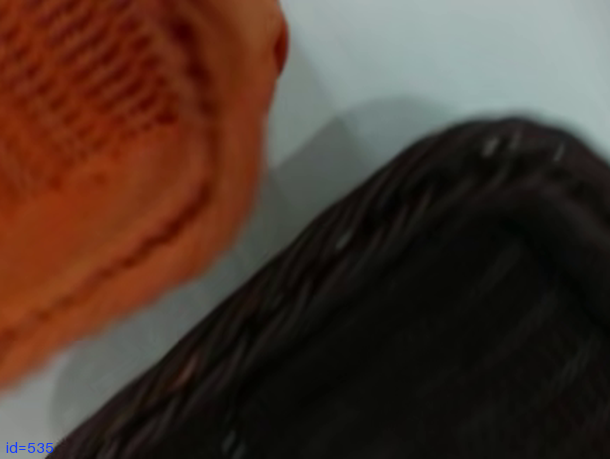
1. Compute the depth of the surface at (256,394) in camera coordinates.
approx. 310 mm
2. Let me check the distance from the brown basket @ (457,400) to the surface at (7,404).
approx. 180 mm
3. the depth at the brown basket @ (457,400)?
approx. 298 mm
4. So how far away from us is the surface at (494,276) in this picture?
approx. 285 mm
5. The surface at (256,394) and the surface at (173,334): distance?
approx. 41 mm
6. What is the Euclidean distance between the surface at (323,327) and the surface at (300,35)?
approx. 99 mm
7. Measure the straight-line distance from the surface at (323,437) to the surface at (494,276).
approx. 87 mm
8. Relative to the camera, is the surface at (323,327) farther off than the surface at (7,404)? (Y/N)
N
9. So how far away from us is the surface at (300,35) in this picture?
approx. 287 mm
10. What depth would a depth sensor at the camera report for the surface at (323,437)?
approx. 311 mm
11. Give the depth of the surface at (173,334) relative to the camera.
approx. 325 mm
